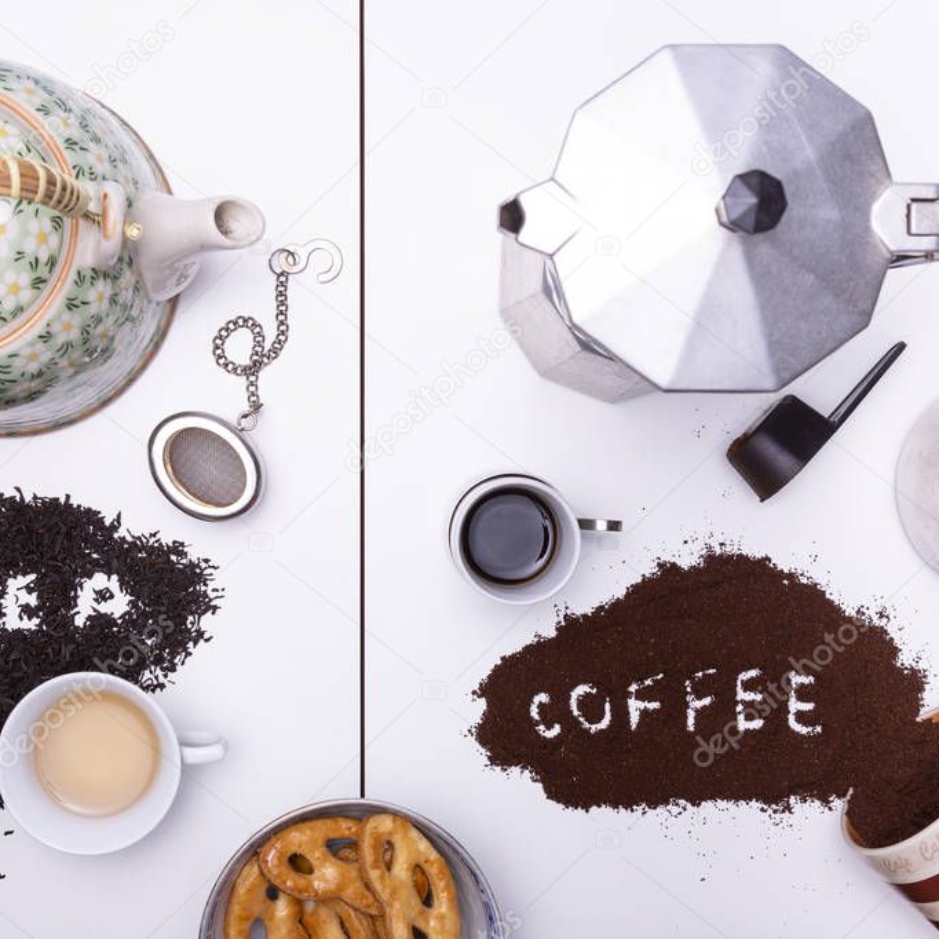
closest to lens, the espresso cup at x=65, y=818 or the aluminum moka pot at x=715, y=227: aluminum moka pot
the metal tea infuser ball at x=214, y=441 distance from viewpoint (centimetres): 57.7
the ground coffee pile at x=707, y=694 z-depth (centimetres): 58.9
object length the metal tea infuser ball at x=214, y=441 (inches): 5.3
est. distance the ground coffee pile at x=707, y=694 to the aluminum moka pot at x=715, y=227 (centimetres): 23.8
